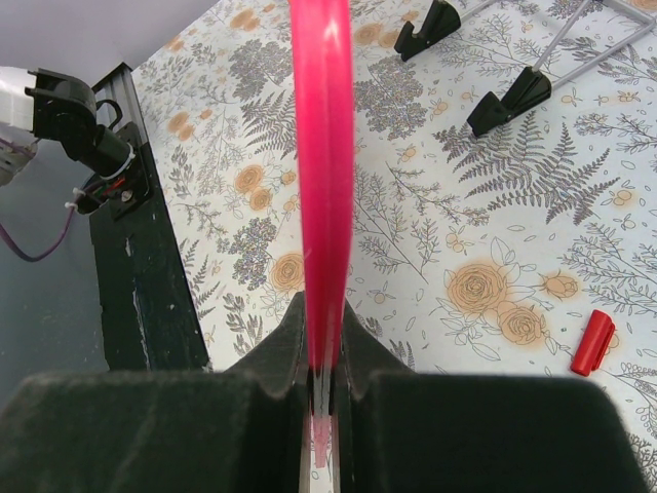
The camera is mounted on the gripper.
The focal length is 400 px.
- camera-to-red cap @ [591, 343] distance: 0.249 m
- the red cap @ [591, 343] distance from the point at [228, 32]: 0.678 m
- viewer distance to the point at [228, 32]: 0.665 m
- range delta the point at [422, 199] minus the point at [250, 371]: 0.282 m
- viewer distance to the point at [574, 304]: 0.272 m
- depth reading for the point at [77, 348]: 0.470 m
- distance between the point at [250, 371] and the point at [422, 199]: 0.307 m
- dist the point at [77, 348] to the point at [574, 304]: 0.509 m
